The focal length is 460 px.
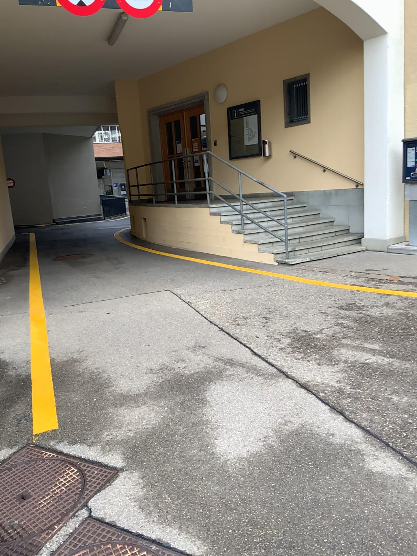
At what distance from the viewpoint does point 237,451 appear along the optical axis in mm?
2592

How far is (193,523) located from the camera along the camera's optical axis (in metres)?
2.09

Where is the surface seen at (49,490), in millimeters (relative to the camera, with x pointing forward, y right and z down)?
(2383, -813, 1130)

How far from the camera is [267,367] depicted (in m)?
3.61

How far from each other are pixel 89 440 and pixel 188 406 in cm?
68

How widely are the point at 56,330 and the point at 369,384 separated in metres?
3.05

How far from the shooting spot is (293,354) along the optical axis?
3812mm

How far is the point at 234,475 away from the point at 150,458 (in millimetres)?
499

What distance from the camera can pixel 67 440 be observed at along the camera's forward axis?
2.81 m

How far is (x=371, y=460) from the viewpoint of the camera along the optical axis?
8.01 ft

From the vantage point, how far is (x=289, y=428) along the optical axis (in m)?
2.79

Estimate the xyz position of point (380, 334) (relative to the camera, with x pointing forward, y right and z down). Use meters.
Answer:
(4.11, 1.53, 0.56)

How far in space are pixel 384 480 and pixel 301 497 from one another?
43cm

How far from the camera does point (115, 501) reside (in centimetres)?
226

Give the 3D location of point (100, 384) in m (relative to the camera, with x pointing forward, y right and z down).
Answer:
(3.50, -0.82, 0.85)

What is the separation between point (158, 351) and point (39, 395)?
1360 mm

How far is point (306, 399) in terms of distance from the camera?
310cm
